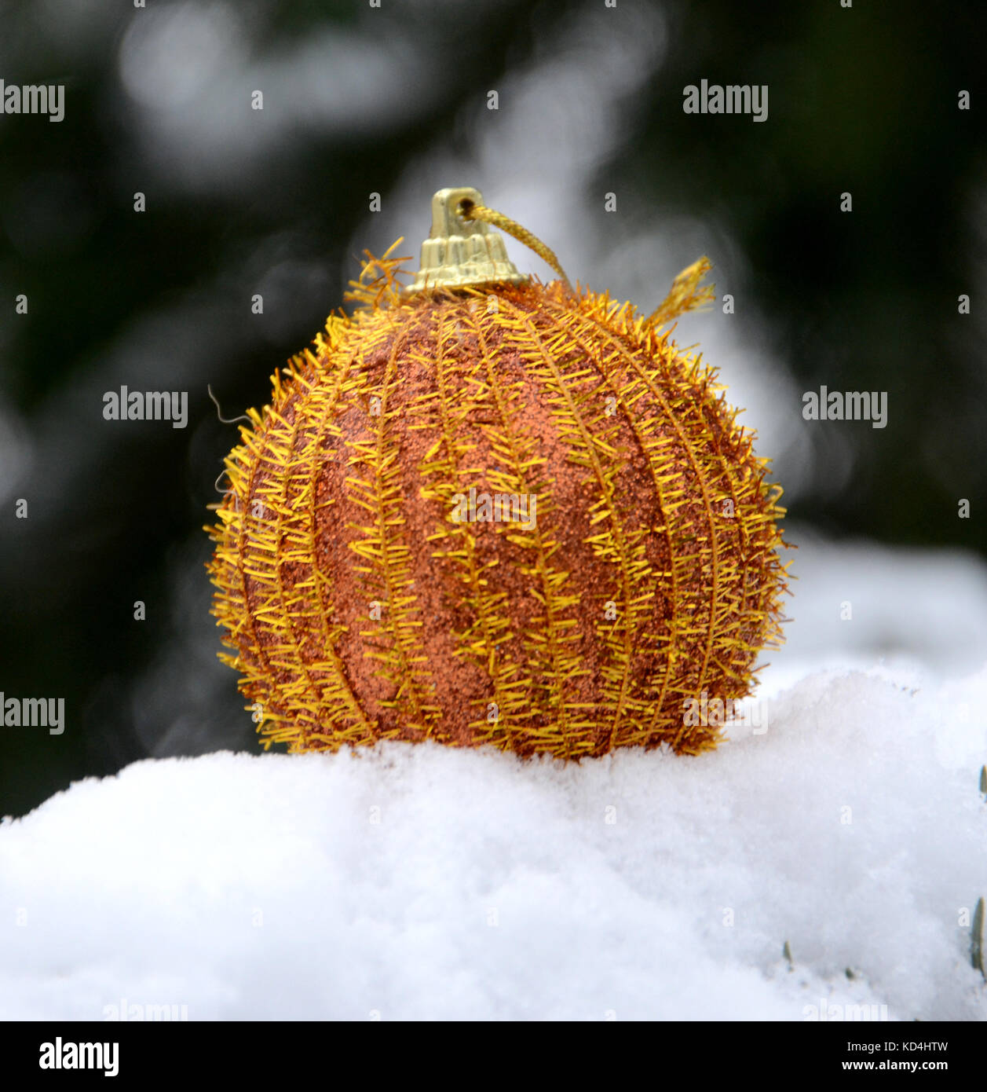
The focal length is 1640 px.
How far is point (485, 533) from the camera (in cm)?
17.9
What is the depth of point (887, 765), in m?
0.192
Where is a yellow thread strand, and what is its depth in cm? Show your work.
Position in the image: (514, 232)
Edges: (463, 200), (571, 285)
Size in pixels = sqrt((571 - 463)^2 + (285 - 200)^2) = 137 px
True size: about 1.7 cm
Distance from the camera = focal length * true size / size in pixels = 1640 * 1.7 / 137 = 20.4 cm
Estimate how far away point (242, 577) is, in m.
0.193
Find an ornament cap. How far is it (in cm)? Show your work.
Position in the image: (462, 248)
Edges: (438, 191), (477, 284)
Size in pixels = sqrt((477 - 438)^2 + (284 - 191)^2) = 101 px
True size: about 1.2 cm
Distance from the camera = focal length * true size / size in pixels = 1640 * 1.2 / 101 = 19.5 cm
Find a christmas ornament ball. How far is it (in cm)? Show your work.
Position in the image: (497, 520)
Edges: (217, 507), (776, 533)
Size in pixels = sqrt((776 - 217)^2 + (533 - 507)^2) = 560 px
True size: about 6.3 cm
Distance from the camera = focal length * true size / size in pixels = 1640 * 6.3 / 560 = 18.4 cm
